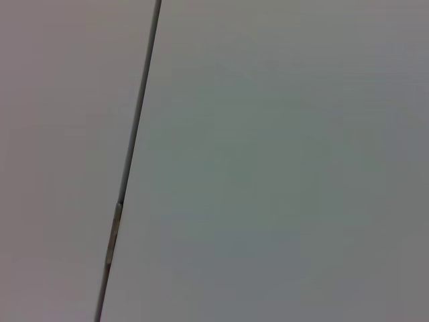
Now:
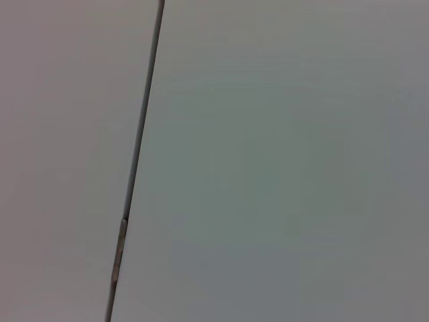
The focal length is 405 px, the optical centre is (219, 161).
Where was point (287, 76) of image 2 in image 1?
[284, 65]
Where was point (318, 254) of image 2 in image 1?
[309, 242]
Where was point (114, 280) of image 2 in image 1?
[108, 263]
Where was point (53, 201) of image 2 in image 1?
[49, 183]
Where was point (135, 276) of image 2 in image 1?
[128, 260]
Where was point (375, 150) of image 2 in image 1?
[369, 141]
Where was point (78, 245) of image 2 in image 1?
[73, 228]
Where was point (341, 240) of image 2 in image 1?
[332, 229]
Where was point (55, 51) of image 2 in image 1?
[55, 34]
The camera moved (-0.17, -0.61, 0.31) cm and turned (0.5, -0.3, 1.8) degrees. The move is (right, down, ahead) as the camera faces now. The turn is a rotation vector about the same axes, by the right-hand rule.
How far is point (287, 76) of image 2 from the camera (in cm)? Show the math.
In image 1: (284, 65)
Lens distortion: small
Without the rotation = (284, 65) rotated by (-0.5, 0.3, -1.8) degrees = (283, 67)
Disparity in y = 67 - 76 = -9 px, too small to triangulate
Estimated depth ≈ 25.0 cm
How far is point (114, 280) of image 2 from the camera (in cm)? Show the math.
In image 1: (108, 263)
Lens distortion: small
Without the rotation = (108, 263) rotated by (-0.5, 0.3, -1.8) degrees = (113, 270)
Disparity in y = 270 - 280 = -10 px
Pixels from centre = 270 - 161 = 109 px
Depth = (focal length * move down - pixels from centre * move ahead) / disparity = (405 * (-0.61) - 109 * 0.31) / (-10) = (-247.05 - 33.79) / (-10) = -280.84 / (-10) = 28.1 cm
